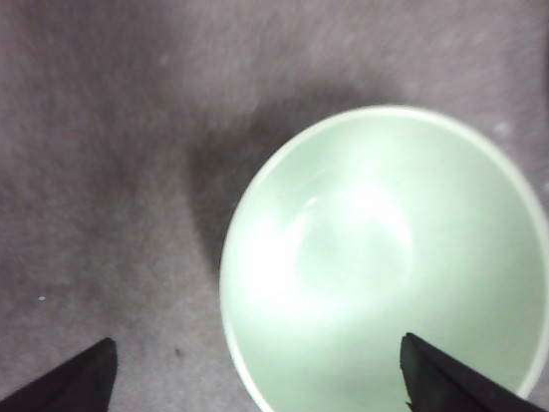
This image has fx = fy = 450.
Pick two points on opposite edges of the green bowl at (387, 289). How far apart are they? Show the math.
True size ~ 14.0 cm
Edges: (248, 390), (526, 179)
Size in the image = sqrt((526 - 248)**2 + (390 - 179)**2) = 349 px
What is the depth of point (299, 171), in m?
0.187
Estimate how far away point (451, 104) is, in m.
0.241
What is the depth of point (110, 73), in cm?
20.7
